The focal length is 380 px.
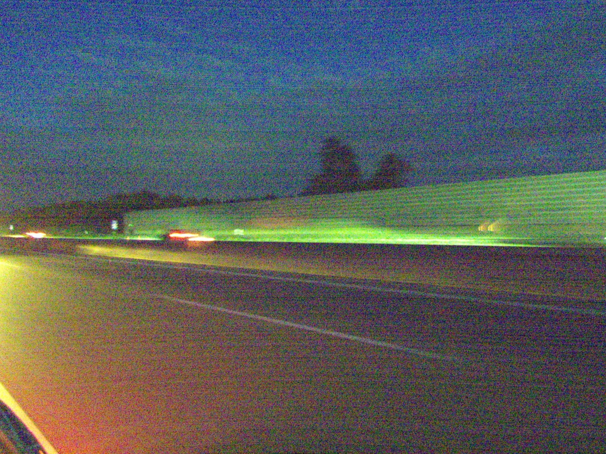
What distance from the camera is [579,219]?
23.1 m

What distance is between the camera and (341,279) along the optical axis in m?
10.6

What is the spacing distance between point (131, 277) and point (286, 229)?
27.4 meters

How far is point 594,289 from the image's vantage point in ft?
23.4

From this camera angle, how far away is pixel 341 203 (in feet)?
114

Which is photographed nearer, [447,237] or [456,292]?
[456,292]

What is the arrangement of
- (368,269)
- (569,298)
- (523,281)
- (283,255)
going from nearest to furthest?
(569,298), (523,281), (368,269), (283,255)

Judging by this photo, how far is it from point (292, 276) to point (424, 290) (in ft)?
14.2

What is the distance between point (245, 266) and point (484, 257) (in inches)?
321

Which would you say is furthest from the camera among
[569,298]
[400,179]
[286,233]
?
[400,179]

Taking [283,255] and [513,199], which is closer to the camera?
[283,255]

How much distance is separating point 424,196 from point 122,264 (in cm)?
2184

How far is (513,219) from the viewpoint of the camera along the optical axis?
83.4 feet

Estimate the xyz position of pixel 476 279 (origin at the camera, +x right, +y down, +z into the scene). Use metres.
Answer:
(3.91, 1.16, 8.54)

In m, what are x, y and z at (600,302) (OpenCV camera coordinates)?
(5.40, 1.34, 6.87)

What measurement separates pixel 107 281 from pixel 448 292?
384 inches

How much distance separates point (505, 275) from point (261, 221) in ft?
115

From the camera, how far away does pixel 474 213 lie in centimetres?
2709

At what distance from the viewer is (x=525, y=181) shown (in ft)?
81.6

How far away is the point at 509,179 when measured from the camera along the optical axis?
83.4 ft

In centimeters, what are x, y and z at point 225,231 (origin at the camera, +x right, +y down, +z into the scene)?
(-950, 54, 4619)

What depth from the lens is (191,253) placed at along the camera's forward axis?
16.4 metres
